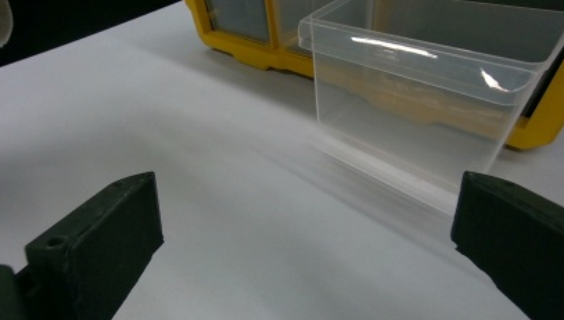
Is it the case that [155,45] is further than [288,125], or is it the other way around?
[155,45]

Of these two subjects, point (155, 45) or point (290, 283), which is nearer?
point (290, 283)

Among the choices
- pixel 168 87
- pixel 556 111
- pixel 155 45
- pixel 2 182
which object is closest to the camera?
pixel 556 111

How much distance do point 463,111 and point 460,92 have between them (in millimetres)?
31

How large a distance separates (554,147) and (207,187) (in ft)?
0.830

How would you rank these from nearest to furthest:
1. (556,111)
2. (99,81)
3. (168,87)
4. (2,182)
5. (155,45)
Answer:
(556,111) < (2,182) < (168,87) < (99,81) < (155,45)

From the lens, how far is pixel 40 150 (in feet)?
0.954

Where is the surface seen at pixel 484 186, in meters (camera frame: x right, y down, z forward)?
(0.046, 0.006, 0.068)

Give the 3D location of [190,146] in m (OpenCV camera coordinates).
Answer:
(-0.082, -0.012, 0.267)

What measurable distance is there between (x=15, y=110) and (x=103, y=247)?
1.369 feet

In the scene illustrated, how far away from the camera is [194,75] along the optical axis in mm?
369

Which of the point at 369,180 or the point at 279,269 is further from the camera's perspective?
the point at 369,180

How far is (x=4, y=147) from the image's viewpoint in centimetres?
30.2

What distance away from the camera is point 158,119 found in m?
0.305

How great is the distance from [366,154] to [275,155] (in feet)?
0.235

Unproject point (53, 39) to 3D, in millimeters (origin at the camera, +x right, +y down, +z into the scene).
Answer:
(-418, -221, 542)

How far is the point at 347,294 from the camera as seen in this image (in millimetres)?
159

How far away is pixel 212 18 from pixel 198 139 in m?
0.202

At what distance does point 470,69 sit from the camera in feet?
0.403

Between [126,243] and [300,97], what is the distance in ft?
0.820

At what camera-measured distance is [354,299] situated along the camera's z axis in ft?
0.515

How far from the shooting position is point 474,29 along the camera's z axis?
7.57 inches

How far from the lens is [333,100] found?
209mm
